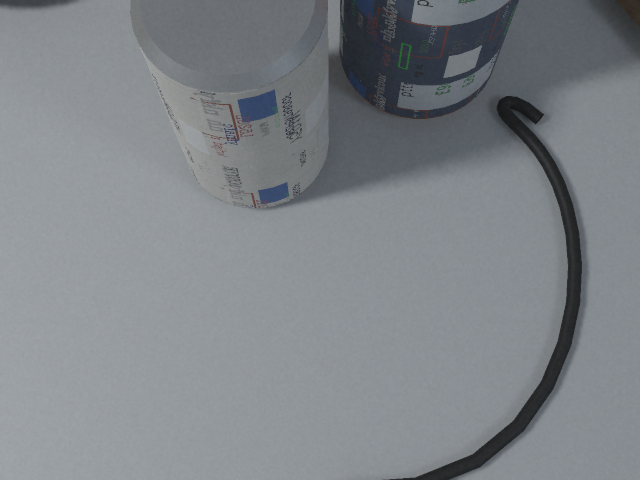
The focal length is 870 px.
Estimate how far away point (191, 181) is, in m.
0.398
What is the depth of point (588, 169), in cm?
39.7
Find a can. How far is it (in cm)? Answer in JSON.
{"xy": [242, 91], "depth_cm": 28.1}
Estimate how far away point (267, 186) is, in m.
0.365
